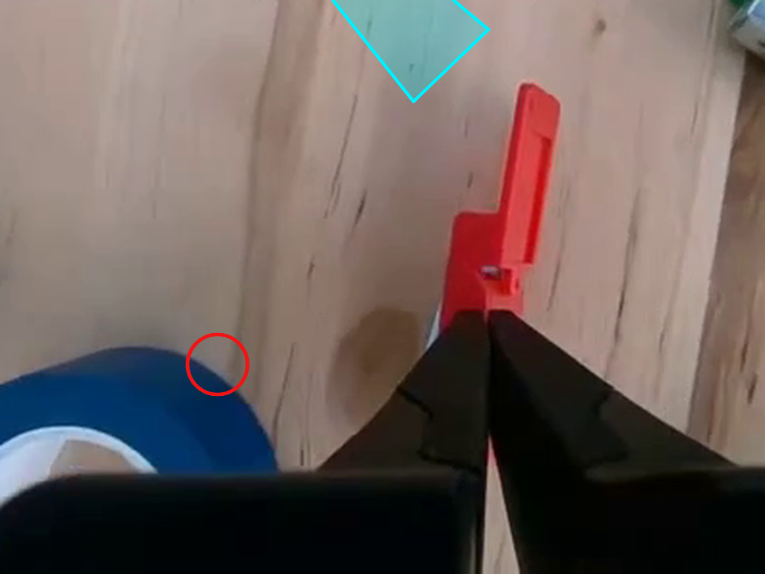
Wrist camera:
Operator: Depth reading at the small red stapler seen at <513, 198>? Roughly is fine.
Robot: The camera is 108 millimeters from the small red stapler seen at <513, 198>.
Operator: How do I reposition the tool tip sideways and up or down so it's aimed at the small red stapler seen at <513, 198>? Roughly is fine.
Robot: Move 3 millimeters right and 22 millimeters up.
